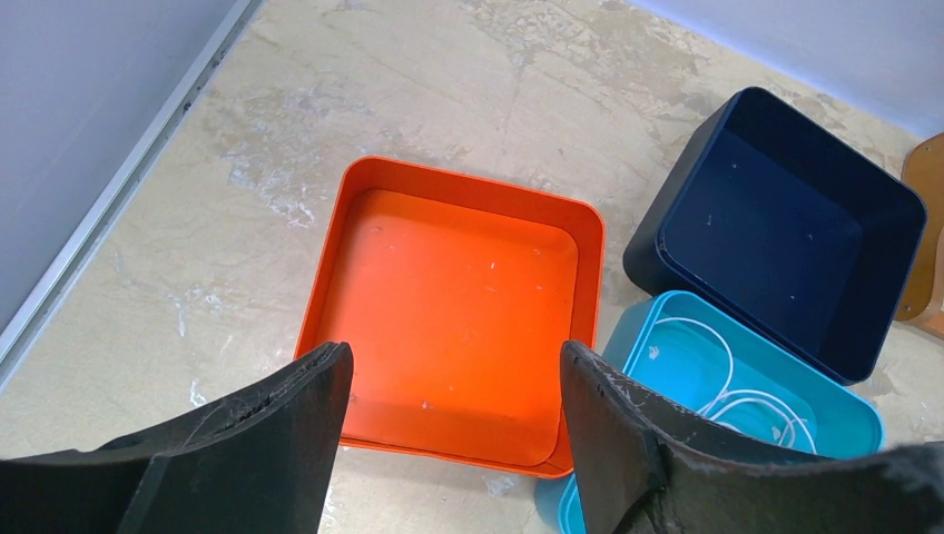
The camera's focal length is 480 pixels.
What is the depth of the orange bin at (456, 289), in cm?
33.5
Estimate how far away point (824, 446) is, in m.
0.367
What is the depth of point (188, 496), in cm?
6.4
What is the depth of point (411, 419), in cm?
33.4
